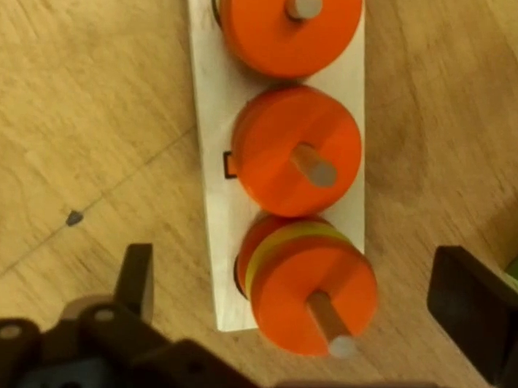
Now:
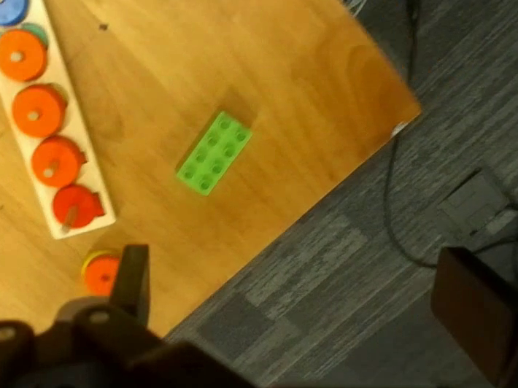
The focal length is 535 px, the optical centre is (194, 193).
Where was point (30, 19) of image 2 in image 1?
out of view
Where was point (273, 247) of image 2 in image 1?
hidden
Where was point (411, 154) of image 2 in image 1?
hidden
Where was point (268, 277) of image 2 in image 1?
hidden
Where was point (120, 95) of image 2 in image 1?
[436, 101]
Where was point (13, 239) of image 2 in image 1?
hidden
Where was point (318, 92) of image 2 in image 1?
out of view
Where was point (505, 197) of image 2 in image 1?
out of view
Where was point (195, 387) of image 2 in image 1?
on the gripper
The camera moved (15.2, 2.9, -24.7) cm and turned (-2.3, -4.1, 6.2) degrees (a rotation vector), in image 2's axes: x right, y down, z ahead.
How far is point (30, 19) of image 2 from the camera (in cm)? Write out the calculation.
In image 1: out of view, so can't triangulate
Depth by eye ≈ 39.0 cm
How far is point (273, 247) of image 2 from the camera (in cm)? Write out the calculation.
In image 1: hidden, so can't triangulate
Depth by eye ≈ 142.0 cm
